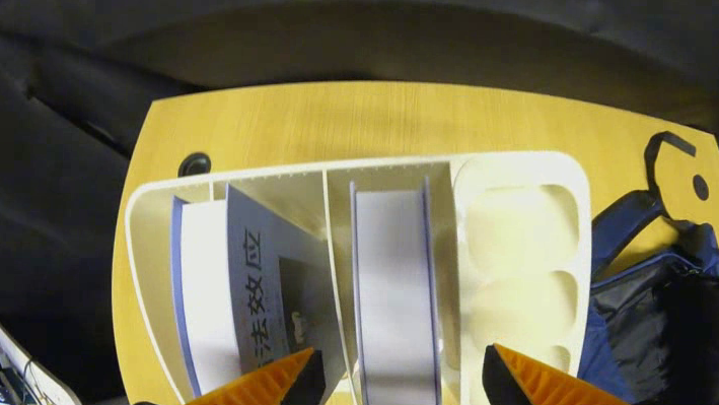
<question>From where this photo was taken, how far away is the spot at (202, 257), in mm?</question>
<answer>129 millimeters</answer>
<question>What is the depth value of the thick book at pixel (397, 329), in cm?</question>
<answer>11.8 centimeters</answer>
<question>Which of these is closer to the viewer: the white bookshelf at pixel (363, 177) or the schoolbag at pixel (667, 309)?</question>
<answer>the white bookshelf</answer>
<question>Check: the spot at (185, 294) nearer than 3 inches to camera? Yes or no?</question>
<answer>no</answer>
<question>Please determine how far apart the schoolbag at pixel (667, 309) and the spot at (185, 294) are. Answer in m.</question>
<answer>0.510 meters</answer>
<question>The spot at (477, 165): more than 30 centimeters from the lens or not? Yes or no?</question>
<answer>no</answer>
